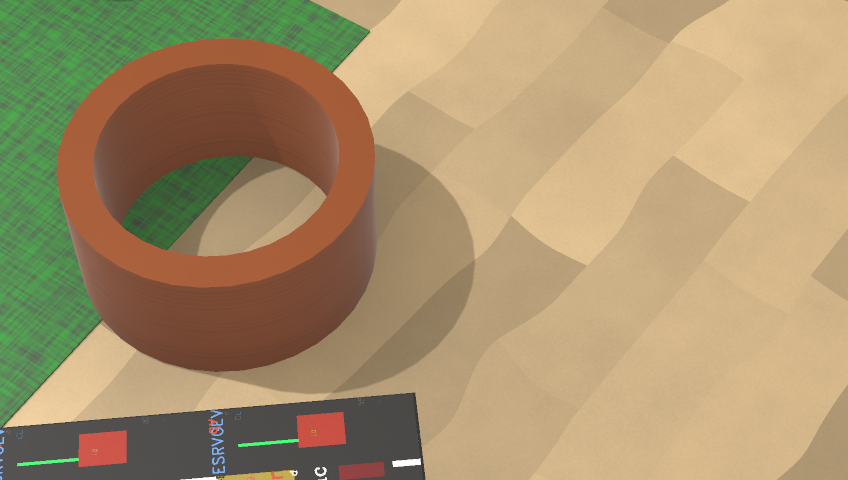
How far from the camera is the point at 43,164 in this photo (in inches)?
22.02

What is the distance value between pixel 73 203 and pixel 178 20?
0.429ft

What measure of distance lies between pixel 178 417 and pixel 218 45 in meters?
0.144

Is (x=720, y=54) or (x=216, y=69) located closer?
(x=216, y=69)

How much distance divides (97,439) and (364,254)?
0.385 feet

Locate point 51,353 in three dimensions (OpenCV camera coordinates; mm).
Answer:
(-119, 36, 515)

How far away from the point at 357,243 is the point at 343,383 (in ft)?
0.149

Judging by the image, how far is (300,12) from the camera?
603 millimetres

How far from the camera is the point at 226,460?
42.9 centimetres

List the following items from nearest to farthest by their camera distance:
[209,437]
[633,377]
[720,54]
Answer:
1. [209,437]
2. [633,377]
3. [720,54]

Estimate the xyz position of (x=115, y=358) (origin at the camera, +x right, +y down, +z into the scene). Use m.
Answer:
(-0.098, 0.038, 0.515)

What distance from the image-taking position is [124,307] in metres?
0.497

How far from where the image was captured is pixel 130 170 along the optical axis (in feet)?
1.766

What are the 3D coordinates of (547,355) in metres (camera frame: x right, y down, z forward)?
(0.040, 0.037, 0.518)

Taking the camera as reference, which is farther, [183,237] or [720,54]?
[720,54]

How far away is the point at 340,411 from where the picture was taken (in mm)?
438

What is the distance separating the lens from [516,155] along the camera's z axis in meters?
0.566

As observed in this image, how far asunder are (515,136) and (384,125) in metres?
0.046

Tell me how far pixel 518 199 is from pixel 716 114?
0.268 ft

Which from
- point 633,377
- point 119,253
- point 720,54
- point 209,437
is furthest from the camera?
point 720,54

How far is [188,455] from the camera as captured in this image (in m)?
0.429

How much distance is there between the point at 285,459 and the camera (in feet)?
1.408

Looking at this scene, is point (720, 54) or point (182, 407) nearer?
point (182, 407)
